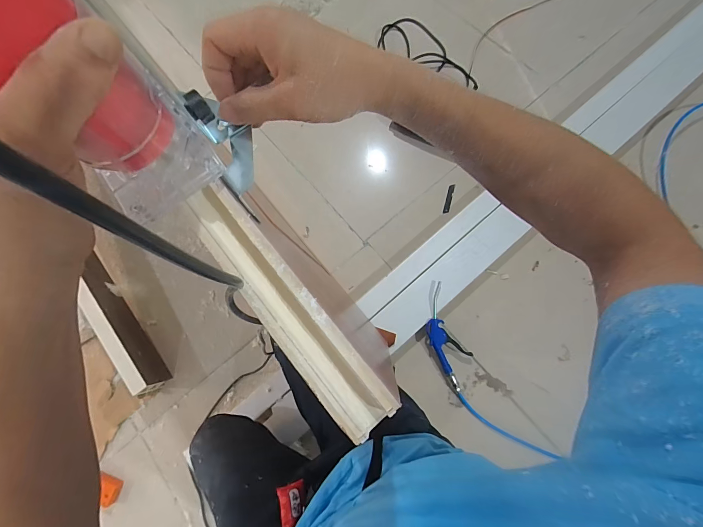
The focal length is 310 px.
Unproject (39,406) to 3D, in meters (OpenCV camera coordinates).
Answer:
(-0.171, 0.079, 0.172)

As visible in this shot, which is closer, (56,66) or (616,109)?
(56,66)

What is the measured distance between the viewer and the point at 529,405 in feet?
2.57

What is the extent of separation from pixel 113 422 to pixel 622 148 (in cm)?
170.1

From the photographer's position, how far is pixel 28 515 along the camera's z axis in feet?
0.59

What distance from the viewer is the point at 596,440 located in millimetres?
212

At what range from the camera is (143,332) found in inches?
36.19

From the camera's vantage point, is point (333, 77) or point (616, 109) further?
point (616, 109)

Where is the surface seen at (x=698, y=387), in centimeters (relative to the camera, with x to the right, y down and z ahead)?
(19.3, 6.9, 17.4)

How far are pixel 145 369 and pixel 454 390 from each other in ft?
2.64

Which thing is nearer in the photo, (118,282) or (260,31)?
(260,31)

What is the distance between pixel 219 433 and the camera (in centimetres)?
65.3

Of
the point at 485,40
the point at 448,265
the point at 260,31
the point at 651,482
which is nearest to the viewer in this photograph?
the point at 651,482

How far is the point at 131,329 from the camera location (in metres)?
0.89

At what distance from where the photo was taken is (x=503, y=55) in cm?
108.5

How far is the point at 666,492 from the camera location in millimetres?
153

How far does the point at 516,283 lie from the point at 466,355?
0.26 meters

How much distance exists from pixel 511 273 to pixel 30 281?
0.97m

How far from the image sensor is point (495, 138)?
23.0cm

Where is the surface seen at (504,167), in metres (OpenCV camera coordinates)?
(0.119, -0.075, 0.244)

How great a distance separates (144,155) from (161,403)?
0.92 meters

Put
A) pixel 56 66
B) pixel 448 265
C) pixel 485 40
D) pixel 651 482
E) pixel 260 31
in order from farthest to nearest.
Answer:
pixel 485 40 → pixel 448 265 → pixel 260 31 → pixel 651 482 → pixel 56 66

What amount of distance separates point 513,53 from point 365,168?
0.68m
